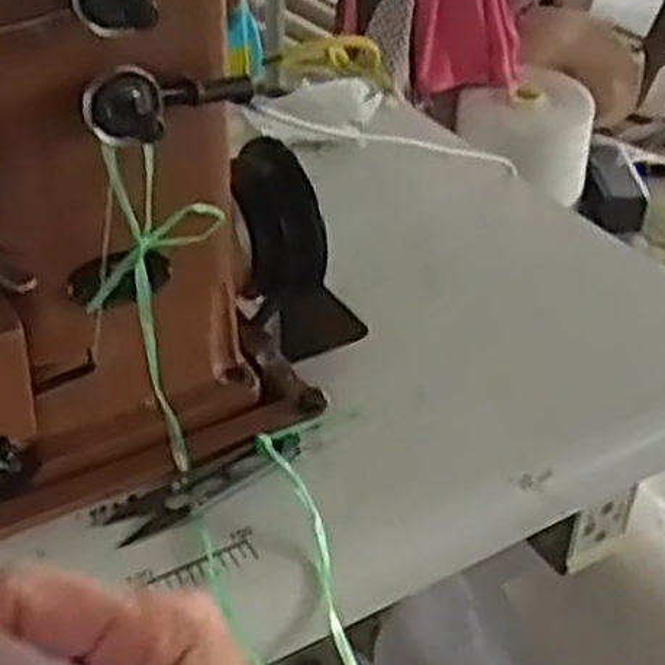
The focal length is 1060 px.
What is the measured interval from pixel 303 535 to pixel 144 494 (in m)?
0.08

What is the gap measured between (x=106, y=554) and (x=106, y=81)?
8.27 inches

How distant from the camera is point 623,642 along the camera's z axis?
71.6 cm

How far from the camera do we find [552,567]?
73.0cm

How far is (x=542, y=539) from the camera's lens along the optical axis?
72.1cm

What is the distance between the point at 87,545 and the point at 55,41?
22.4cm

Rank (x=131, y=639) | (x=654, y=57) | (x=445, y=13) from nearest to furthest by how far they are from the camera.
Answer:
(x=131, y=639)
(x=445, y=13)
(x=654, y=57)

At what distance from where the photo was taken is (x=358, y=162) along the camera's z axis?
78.2cm

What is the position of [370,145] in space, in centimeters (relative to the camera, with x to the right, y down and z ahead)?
(2.8, -13.9, 78.2)

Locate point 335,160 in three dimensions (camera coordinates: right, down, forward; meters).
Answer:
(0.002, -0.129, 0.788)

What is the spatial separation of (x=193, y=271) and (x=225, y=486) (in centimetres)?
10.4

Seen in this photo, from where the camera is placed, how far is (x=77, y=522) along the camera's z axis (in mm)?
492

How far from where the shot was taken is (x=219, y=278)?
0.53m

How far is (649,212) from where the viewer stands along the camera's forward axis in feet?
4.29

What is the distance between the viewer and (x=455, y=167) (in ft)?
2.51

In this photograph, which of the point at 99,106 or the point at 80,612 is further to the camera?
the point at 99,106

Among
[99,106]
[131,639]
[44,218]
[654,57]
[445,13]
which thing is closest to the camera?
[131,639]

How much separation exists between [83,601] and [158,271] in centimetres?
26.4

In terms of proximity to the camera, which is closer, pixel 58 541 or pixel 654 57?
pixel 58 541

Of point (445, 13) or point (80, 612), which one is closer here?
point (80, 612)

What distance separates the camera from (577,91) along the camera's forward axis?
1.23 m

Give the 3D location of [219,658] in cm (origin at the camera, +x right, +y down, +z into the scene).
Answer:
(-2.7, 7.8, 25.7)

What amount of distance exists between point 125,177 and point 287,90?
44.1 centimetres
